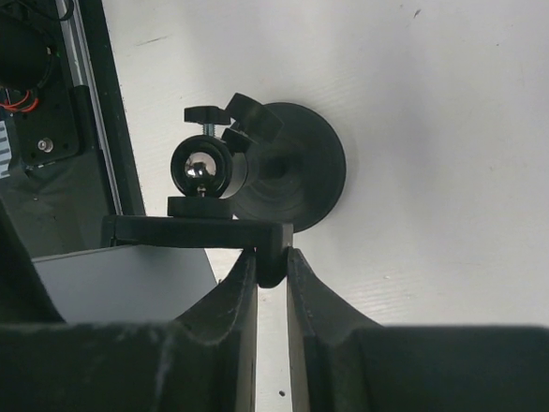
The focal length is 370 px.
How far is the ball joint @ [200, 168] from where the picture was taken?
Answer: 14 cm.
How far is pixel [118, 198] from where the picture was taken?
Answer: 36 cm.
How far is pixel [548, 1] from where the picture was taken?
Answer: 27 cm.
